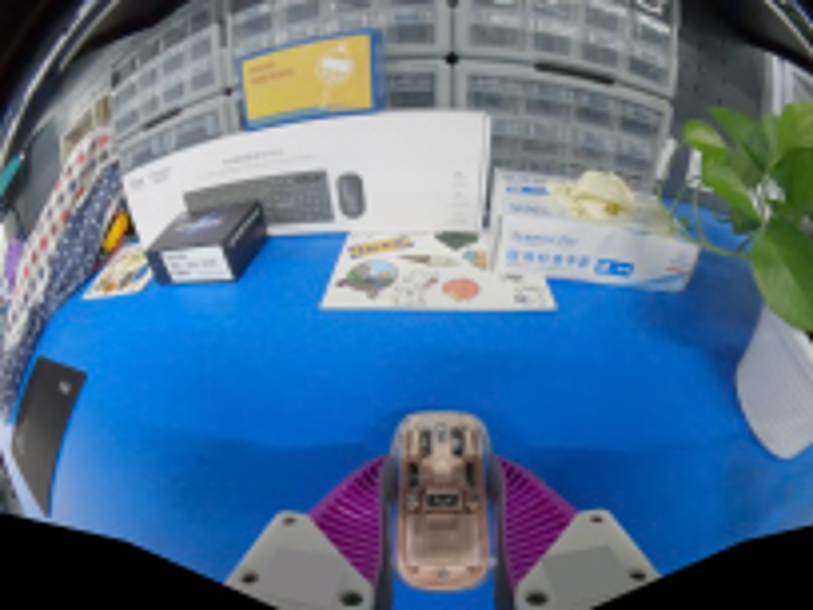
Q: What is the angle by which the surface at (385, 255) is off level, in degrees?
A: 3 deg.
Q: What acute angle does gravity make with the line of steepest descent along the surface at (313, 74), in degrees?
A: 2 deg.
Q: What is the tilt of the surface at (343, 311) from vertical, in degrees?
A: 90 deg.
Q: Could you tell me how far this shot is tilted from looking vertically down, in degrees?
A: 49 deg.
